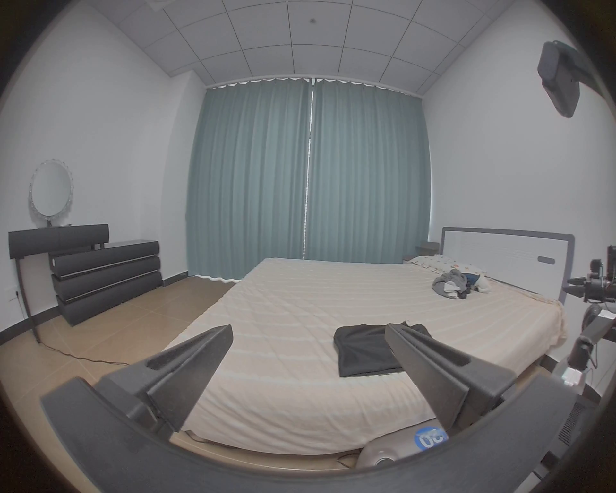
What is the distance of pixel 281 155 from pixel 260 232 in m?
0.978

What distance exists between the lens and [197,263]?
6.694 ft

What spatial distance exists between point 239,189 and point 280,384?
2.064m

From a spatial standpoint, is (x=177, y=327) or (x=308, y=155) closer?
(x=177, y=327)

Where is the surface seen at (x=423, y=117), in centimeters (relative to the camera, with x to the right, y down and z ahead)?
(171.8, -191.1, 174.4)

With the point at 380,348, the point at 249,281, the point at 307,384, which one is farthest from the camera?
the point at 249,281

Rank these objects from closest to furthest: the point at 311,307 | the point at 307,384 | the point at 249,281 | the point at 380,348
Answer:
1. the point at 307,384
2. the point at 380,348
3. the point at 311,307
4. the point at 249,281

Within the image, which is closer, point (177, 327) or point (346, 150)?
point (177, 327)

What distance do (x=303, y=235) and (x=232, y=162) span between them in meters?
1.303

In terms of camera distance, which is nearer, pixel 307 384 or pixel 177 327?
pixel 307 384

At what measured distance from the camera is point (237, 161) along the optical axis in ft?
6.141

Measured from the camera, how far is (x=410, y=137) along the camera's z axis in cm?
180.3

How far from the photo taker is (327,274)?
1.205m

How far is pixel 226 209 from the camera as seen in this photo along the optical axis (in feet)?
6.379

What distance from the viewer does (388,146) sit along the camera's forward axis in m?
1.836

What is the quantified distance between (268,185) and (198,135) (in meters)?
1.344

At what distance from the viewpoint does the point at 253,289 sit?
2.616 feet

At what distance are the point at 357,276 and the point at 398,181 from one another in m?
1.490

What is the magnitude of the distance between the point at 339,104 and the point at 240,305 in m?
2.518

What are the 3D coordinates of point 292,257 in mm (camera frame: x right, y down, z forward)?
(-181, 127, 2025)

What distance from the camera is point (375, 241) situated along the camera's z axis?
6.556 feet

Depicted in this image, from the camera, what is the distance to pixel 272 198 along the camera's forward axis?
1942 mm

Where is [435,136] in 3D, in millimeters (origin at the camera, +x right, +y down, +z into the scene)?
(1717, -1475, 1630)
